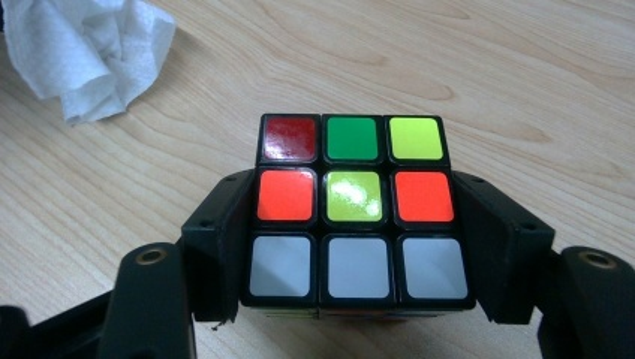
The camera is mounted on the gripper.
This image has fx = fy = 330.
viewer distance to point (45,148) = 16 centimeters
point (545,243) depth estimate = 6 centimeters
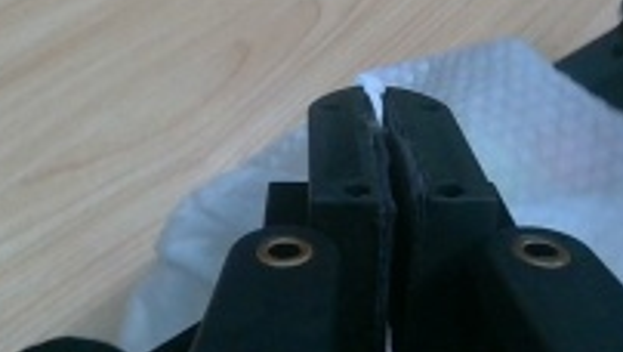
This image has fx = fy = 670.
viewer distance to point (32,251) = 20 centimeters
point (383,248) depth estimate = 8 centimeters
